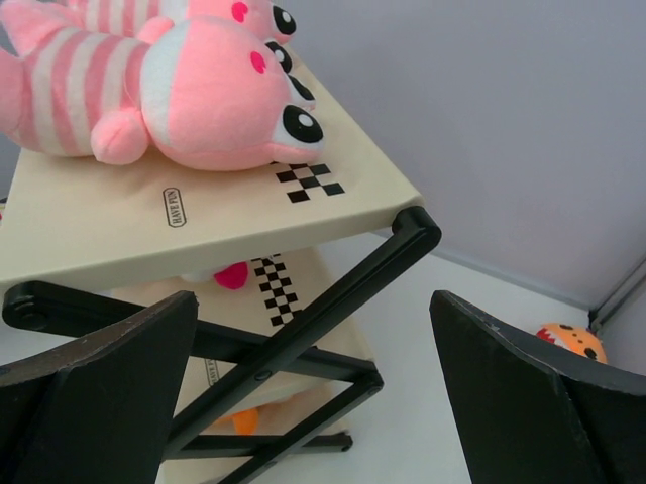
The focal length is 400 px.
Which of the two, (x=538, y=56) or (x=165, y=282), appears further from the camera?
(x=538, y=56)

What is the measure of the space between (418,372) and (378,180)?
46.7 centimetres

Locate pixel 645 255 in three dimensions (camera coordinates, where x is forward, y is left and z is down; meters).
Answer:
(0.677, -0.559, 0.018)

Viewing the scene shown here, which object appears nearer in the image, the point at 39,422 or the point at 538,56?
the point at 39,422

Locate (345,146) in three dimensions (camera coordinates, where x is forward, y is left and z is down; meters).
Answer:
(0.291, -0.017, -0.072)

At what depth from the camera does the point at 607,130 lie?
1.924 ft

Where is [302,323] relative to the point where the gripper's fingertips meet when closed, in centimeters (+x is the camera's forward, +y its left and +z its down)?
(11.4, 1.0, 3.2)

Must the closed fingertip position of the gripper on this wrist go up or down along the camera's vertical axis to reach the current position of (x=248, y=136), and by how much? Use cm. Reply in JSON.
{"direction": "up", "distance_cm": 8.2}

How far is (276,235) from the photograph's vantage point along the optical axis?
0.228m

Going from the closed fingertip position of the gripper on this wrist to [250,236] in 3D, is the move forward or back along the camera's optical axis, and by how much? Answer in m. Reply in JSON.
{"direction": "forward", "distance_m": 0.074}

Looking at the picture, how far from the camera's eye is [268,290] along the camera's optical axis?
0.451 meters

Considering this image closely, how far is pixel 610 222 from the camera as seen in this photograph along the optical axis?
2.191ft

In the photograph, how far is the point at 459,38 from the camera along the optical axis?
23.45 inches

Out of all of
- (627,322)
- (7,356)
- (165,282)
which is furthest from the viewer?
(627,322)

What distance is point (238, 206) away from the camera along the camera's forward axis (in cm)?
23.9

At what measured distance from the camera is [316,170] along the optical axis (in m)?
0.270

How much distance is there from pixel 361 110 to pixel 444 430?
55.8 cm

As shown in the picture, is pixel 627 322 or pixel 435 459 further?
pixel 627 322

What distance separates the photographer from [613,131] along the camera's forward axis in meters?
0.584

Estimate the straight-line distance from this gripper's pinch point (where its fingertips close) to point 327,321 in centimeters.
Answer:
11.8

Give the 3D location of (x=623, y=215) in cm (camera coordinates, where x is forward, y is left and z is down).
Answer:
(65.1, -50.0, -5.0)

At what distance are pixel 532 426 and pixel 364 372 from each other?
312 millimetres

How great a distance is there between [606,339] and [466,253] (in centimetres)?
29.9

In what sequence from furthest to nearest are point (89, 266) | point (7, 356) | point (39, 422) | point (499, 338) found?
point (7, 356) > point (89, 266) > point (499, 338) > point (39, 422)

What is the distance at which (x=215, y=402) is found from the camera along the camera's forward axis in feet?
0.939

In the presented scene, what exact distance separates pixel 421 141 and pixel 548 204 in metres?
0.250

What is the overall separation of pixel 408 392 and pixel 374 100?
0.504 meters
